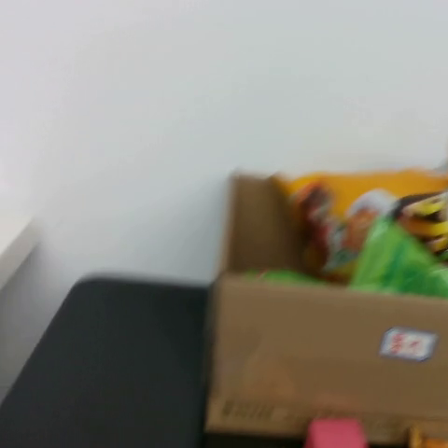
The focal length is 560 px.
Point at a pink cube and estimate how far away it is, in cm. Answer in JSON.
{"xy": [327, 433], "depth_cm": 42.7}
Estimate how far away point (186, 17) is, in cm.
51.6
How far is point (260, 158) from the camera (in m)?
0.579
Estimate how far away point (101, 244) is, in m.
0.619
